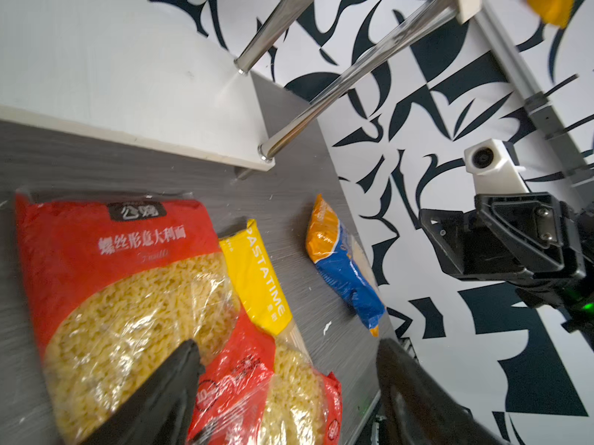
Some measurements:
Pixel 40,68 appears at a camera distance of 18.7 cm.
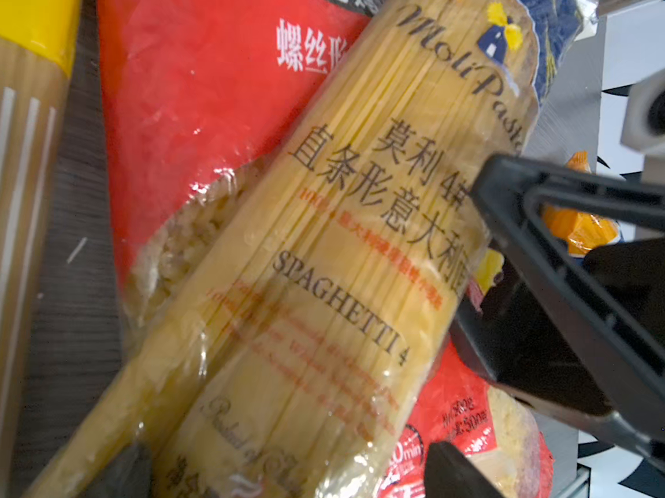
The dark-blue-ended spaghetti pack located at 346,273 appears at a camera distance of 10.4 cm.
